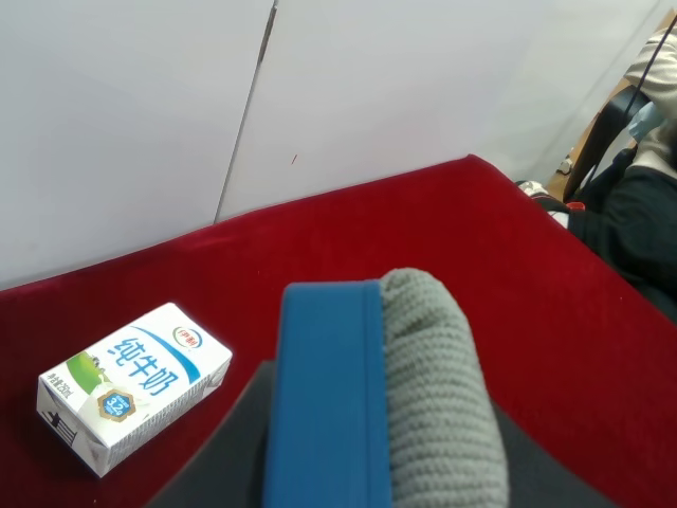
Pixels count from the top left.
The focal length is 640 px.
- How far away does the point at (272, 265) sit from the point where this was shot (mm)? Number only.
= 587
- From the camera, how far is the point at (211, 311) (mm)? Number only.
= 524
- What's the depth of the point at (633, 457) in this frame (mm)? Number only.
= 574
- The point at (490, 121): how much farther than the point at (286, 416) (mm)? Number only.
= 808
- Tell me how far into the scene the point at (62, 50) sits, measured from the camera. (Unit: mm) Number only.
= 398
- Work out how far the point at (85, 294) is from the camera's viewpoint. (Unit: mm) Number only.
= 494
